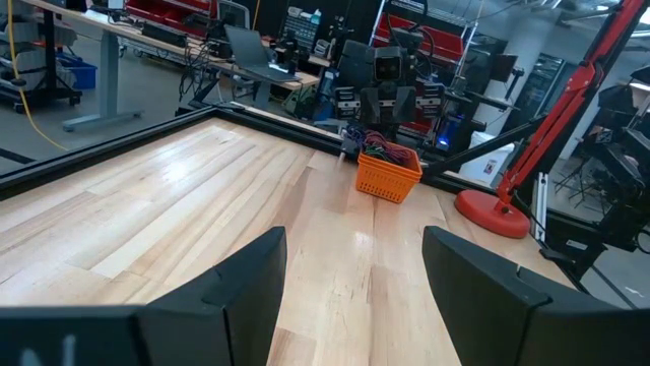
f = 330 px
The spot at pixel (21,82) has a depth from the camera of 224.3 cm.
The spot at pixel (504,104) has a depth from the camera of 361.7 cm.
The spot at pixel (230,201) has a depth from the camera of 44.7 cm.
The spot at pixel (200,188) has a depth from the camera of 45.5 cm.
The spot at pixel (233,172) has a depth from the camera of 52.9 cm.
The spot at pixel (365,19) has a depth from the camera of 428.2 cm.
